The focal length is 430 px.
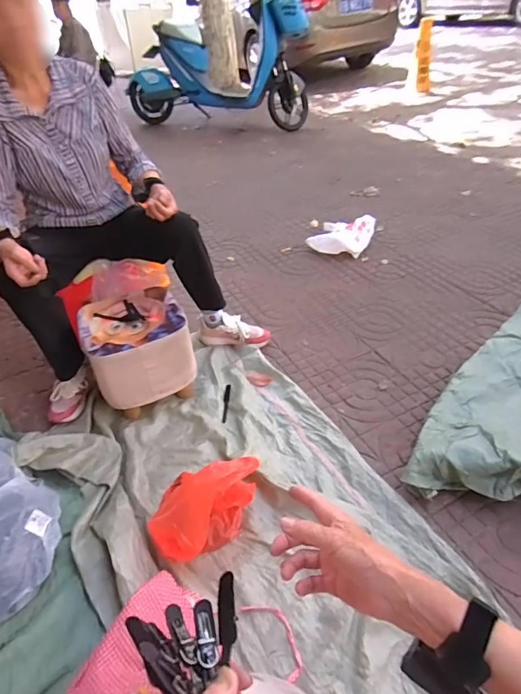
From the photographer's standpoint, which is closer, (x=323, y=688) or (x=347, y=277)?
(x=323, y=688)

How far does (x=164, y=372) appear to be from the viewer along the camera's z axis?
1.074 metres

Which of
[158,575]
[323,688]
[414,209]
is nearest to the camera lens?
[323,688]

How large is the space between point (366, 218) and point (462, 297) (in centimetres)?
52.3

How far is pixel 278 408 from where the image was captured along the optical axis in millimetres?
1142

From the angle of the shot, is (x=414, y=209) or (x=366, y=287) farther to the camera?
(x=414, y=209)

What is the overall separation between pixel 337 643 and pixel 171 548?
334mm

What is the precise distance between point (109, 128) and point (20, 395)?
2.574ft

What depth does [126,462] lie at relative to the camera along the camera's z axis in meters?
1.021

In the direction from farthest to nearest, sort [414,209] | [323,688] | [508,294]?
[414,209], [508,294], [323,688]

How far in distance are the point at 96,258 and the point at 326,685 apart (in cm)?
114.9

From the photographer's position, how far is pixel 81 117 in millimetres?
1075

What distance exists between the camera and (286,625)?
76.6 centimetres

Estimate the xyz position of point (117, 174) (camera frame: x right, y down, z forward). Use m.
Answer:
(-0.421, -0.509, 1.262)

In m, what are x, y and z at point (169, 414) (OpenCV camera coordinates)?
(-0.242, 0.180, 1.138)

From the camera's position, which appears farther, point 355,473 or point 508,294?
point 508,294

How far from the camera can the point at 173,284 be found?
1.570m

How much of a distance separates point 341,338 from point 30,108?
1016 millimetres

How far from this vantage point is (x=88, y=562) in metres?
0.850

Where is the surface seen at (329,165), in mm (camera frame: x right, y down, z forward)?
(367, -963, 2277)

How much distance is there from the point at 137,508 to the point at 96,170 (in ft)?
2.822

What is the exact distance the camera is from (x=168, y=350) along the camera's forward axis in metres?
1.040

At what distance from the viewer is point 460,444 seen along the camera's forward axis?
0.920m
